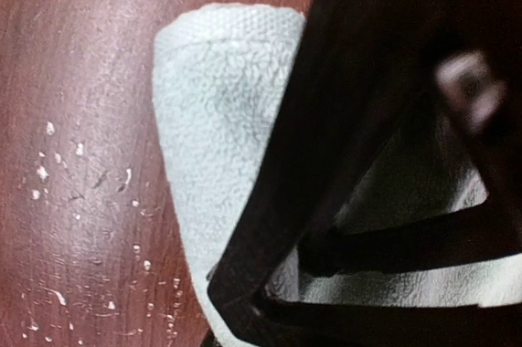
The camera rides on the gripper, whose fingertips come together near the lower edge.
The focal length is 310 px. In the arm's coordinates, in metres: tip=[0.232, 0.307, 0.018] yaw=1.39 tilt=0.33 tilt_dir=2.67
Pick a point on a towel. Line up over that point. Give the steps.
Towel: pixel (225, 56)
Going straight down, the gripper lands at: (249, 334)
Offset right in the image ≈ -0.005 m
Offset up in the image ≈ 0.083 m
Image right, in the arm's axes = (cos(yaw), sin(yaw)) = (cos(1.39), sin(1.39)) = (0.180, 0.984)
Image up, in the arm's axes = (-sin(yaw), cos(yaw)) = (-0.984, 0.180)
Move = offset right × image right + offset up × image up = -0.005 × (0.180, 0.984) + 0.083 × (-0.984, 0.180) = (-0.083, 0.010) m
Target = tip + move = (0.232, 0.307) + (-0.083, 0.010) = (0.149, 0.317) m
Distance to move = √((-0.083)² + 0.010²) = 0.084 m
Lined up to begin with (within 0.02 m)? 0.084 ≥ 0.02, so no
